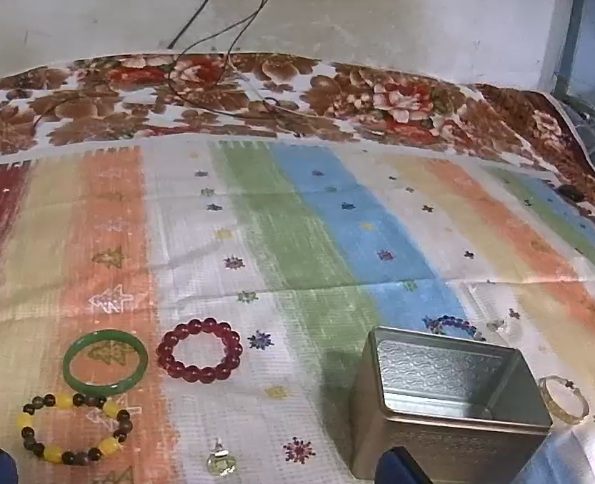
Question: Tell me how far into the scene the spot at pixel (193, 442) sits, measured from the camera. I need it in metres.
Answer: about 0.28 m

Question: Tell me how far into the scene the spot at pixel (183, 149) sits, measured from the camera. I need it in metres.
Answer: about 0.72 m

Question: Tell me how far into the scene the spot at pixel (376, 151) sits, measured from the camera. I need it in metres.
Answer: about 0.87 m

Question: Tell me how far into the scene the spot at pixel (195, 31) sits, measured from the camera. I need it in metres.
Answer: about 1.07 m

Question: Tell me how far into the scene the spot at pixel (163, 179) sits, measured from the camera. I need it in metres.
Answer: about 0.62 m

